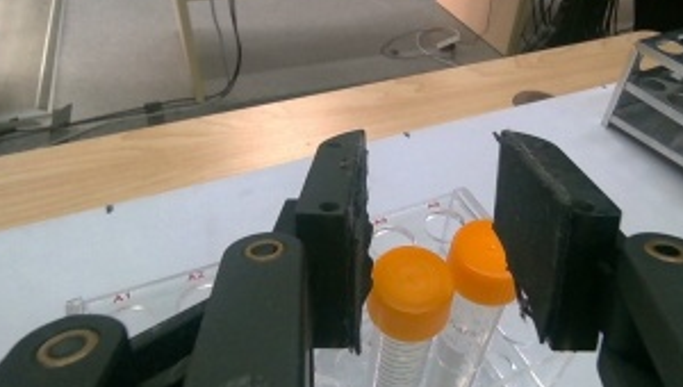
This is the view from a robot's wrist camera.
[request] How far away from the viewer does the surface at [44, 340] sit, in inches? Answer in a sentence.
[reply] Relative to the camera, the surface at [44, 340] sits at a depth of 2.4 inches.
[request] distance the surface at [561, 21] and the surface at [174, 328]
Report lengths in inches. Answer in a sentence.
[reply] The surface at [174, 328] lies at a distance from the surface at [561, 21] of about 62.4 inches.
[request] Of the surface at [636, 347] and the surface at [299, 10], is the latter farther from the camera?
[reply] Yes.
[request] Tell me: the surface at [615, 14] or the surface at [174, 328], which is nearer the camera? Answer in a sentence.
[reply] Comparing how far the surface at [615, 14] and the surface at [174, 328] are from the camera, the nearer is the surface at [174, 328].
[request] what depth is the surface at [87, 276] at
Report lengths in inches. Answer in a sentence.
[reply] Looking through the camera, the surface at [87, 276] is about 10.5 inches away.
